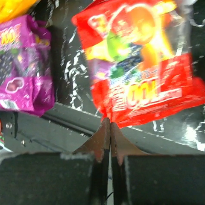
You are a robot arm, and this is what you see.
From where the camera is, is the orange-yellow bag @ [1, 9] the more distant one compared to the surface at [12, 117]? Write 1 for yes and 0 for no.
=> 0
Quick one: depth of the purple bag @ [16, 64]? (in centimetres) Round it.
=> Measured from the camera, the purple bag @ [16, 64] is 30 centimeters away.
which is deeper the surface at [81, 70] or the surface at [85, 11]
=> In this photo, of the surface at [81, 70] and the surface at [85, 11], the more distant one is the surface at [81, 70].
